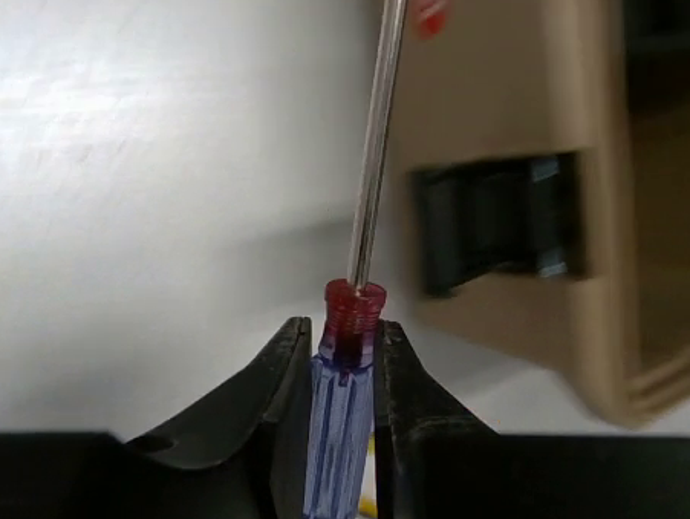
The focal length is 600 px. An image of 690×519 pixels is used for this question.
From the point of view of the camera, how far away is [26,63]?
27.4 cm

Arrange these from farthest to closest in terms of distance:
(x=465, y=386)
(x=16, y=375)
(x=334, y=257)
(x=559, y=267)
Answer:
1. (x=465, y=386)
2. (x=334, y=257)
3. (x=16, y=375)
4. (x=559, y=267)

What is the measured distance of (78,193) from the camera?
288 millimetres

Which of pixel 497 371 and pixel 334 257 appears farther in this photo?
pixel 497 371

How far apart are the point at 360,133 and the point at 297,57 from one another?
5.7 centimetres

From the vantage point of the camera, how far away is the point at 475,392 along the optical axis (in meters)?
0.418

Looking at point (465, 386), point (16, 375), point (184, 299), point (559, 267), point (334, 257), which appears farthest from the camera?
point (465, 386)

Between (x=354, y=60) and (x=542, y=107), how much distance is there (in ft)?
0.504

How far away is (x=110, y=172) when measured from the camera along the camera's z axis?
0.294m

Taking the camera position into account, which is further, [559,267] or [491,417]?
[491,417]

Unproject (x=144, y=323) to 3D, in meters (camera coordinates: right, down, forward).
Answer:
(-0.101, 0.033, 0.307)

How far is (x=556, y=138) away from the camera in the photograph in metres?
0.224

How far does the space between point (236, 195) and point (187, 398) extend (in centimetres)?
11.1

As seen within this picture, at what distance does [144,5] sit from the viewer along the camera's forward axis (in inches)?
11.64

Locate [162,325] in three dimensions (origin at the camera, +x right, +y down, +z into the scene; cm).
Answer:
(-9.3, 3.4, 31.1)

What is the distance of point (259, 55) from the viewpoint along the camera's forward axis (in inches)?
12.81

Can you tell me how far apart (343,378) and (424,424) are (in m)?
0.055

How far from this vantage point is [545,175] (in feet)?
0.762

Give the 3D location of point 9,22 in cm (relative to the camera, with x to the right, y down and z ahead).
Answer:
(-14.8, -10.5, 27.0)

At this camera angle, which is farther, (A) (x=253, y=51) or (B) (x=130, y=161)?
(A) (x=253, y=51)

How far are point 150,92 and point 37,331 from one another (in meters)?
0.127

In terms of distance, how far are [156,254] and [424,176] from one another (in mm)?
156

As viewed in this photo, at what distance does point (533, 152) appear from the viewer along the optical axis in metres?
0.237
